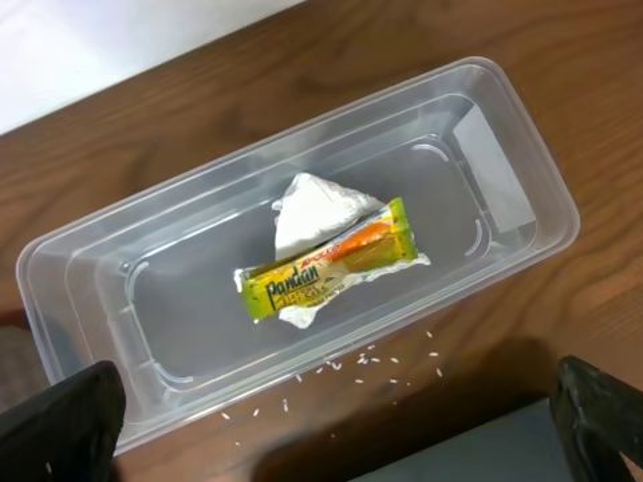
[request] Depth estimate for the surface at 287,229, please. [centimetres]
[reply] 31.5 cm
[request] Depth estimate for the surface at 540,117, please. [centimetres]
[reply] 37.2 cm
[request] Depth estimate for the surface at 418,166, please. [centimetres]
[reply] 36.5 cm
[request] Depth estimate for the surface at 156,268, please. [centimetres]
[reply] 35.4 cm
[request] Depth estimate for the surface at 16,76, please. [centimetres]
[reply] 32.1 cm
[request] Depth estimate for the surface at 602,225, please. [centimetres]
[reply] 35.9 cm
